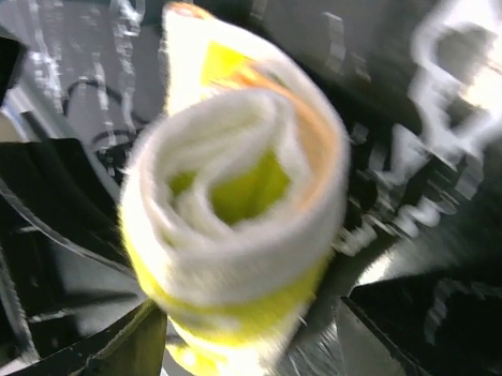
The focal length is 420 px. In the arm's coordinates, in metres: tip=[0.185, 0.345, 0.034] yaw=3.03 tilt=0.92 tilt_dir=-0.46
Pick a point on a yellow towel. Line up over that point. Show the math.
Yellow towel: pixel (232, 209)
Going straight down, the gripper lands at: (305, 276)
Gap right in the image: about 0.003 m
Gap up in the image: about 0.043 m
Image right, in the arm's axes = (cos(yaw), sin(yaw)) = (cos(3.03), sin(3.03)) = (-0.994, 0.111)
Image up, in the arm's axes = (-sin(yaw), cos(yaw)) = (-0.111, -0.994)
Move = gap right * image right + gap up * image up = 0.003 * (-0.994, 0.111) + 0.043 * (-0.111, -0.994) = (-0.008, -0.042) m
New position = tip + move = (0.185, 0.345) + (-0.008, -0.042) = (0.177, 0.303) m
Length of the move = sqrt((-0.008)^2 + (-0.042)^2) = 0.043 m
Lined up to begin with (within 0.02 m)? 0.043 >= 0.02, so no
